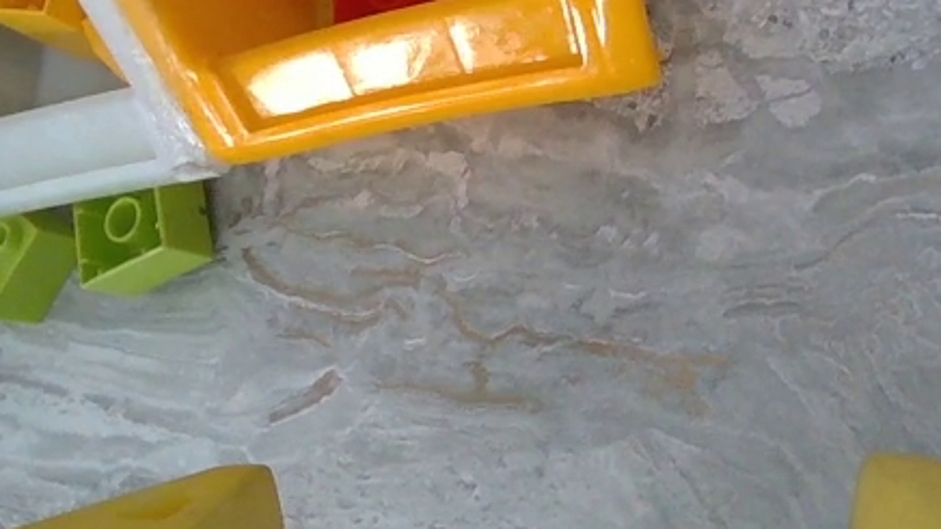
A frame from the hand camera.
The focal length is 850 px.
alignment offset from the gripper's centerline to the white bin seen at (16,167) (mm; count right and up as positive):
[-156, -26]
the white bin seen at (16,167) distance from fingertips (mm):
218
